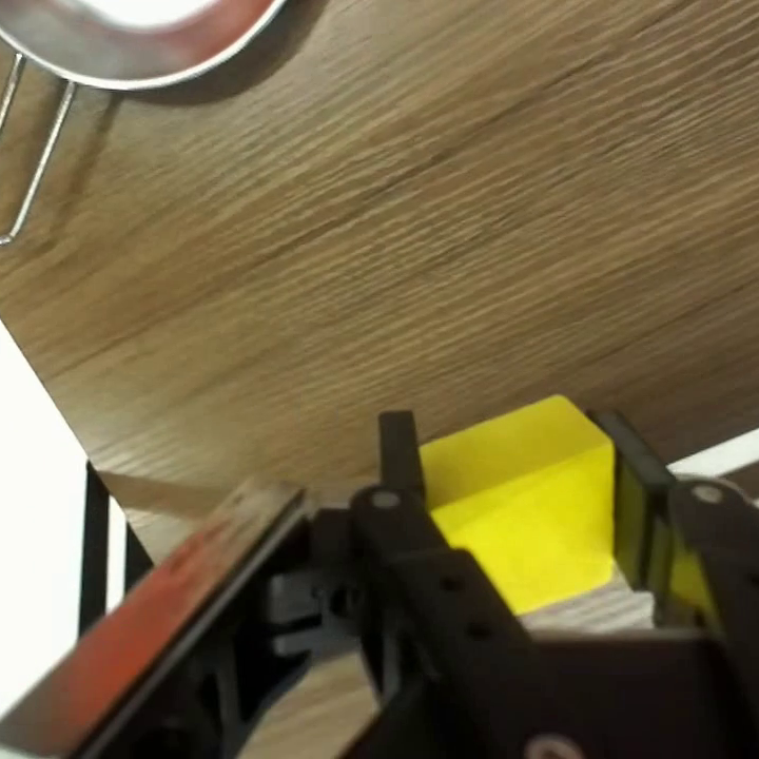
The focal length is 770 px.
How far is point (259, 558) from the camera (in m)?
0.11
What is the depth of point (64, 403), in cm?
33.6
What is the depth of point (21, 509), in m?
1.15
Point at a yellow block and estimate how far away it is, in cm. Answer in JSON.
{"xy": [520, 472], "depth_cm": 14.8}
